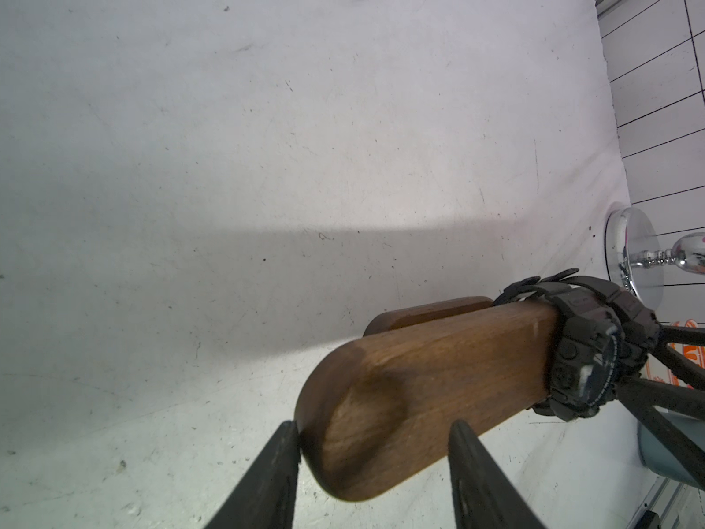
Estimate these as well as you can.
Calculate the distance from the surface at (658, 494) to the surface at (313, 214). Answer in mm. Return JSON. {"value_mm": 590}
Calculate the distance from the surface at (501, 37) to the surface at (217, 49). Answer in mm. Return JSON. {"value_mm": 309}
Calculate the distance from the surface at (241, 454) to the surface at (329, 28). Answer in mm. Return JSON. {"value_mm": 249}
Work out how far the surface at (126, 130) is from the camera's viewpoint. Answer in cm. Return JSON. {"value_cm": 14.2}
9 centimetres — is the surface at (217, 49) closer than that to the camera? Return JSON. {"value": false}
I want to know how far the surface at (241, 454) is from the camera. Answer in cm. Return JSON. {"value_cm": 15.0}
